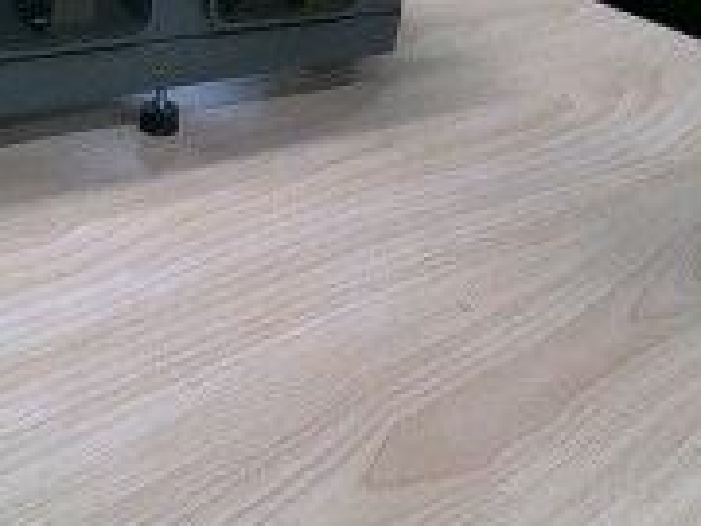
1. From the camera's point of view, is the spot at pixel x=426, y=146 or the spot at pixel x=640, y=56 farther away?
The spot at pixel x=640, y=56
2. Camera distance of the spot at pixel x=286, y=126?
0.377 m
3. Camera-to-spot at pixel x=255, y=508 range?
0.194 m
